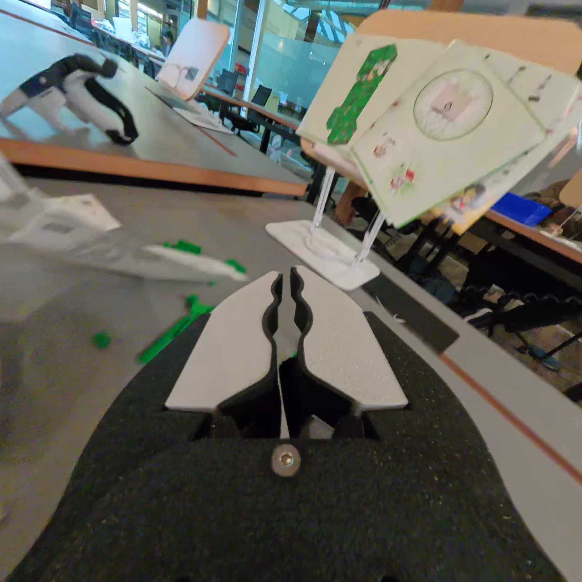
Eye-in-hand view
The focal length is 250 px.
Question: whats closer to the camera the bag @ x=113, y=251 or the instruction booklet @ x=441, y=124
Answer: bag

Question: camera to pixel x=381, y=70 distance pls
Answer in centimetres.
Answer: 38.9

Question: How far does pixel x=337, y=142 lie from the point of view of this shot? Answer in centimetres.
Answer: 42.5

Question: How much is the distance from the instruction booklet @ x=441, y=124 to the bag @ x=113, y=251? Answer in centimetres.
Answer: 38.3

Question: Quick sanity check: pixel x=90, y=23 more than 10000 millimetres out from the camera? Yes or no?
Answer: No

